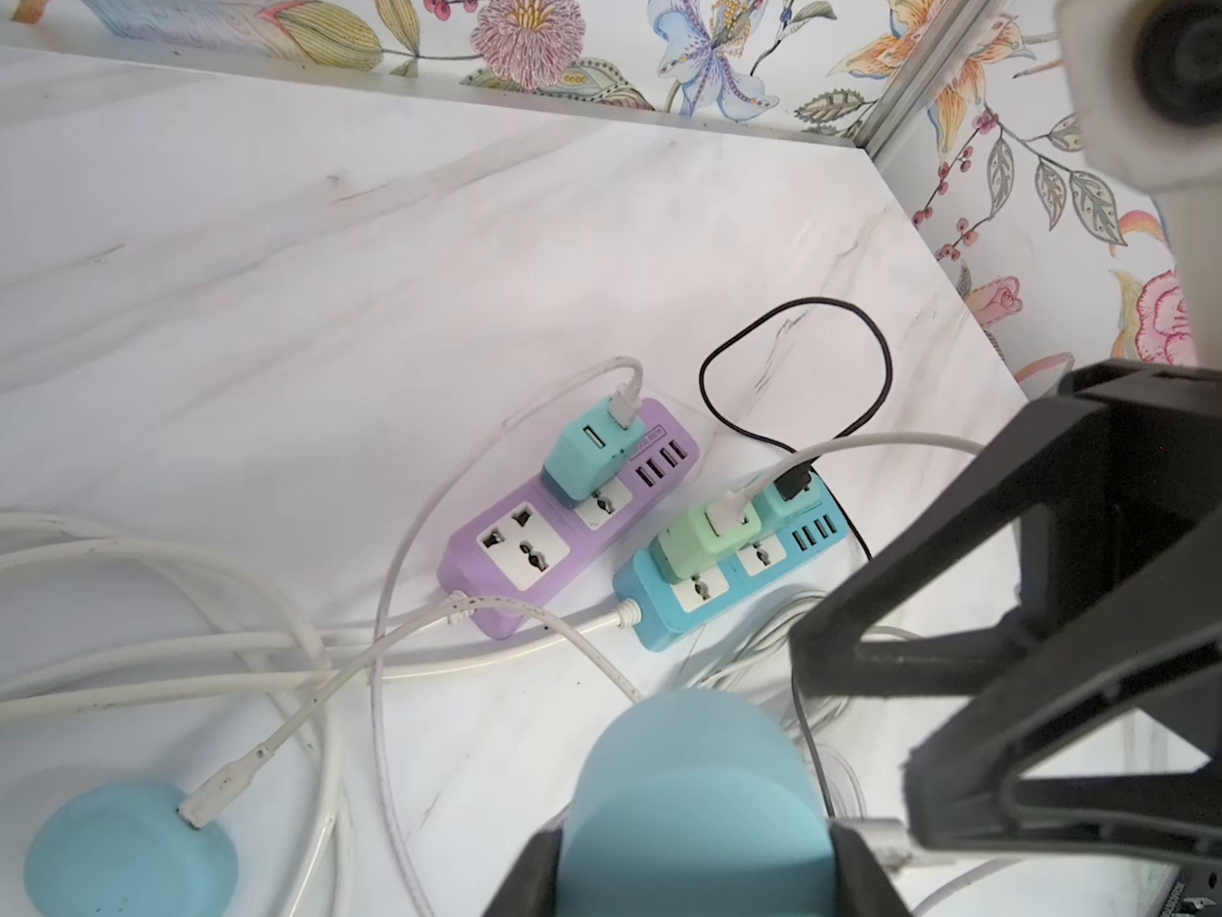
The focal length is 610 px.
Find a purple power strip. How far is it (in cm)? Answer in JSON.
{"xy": [523, 549], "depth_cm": 30.0}
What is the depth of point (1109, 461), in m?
0.12
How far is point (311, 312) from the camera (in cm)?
32.9
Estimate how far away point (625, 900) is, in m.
0.07
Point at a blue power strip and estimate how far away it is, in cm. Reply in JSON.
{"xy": [681, 606], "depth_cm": 32.2}
